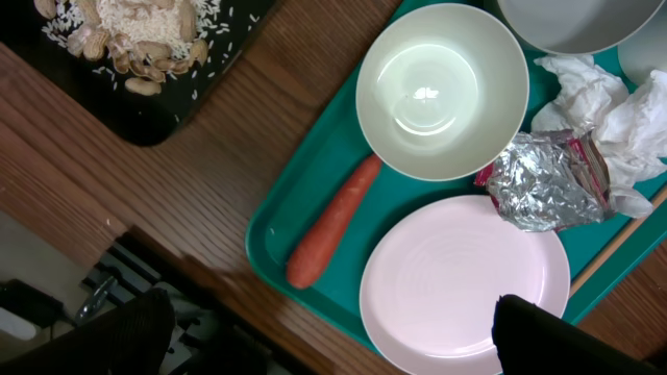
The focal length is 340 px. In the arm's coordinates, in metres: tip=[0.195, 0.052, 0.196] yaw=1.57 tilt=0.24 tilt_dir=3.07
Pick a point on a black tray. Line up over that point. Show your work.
Black tray: pixel (156, 119)
Where the gripper would land: (329, 176)
Offset right in the image ≈ -0.144 m
Offset up in the image ≈ 0.046 m
Image right, in the arm's axes = (cos(yaw), sin(yaw)) = (cos(1.57), sin(1.57)) = (0.001, 1.000)
Image up, in the arm's axes = (-sin(yaw), cos(yaw)) = (-1.000, 0.001)
Move = offset right × image right + offset up × image up = -0.144 × (0.001, 1.000) + 0.046 × (-1.000, 0.001) = (-0.046, -0.144) m
Target = tip + move = (0.195, 0.052) + (-0.046, -0.144) = (0.149, -0.092) m
Distance to move = √((-0.046)² + (-0.144)²) = 0.151 m
Already lined up (within 0.02 m)? 0.151 ≥ 0.02, so no
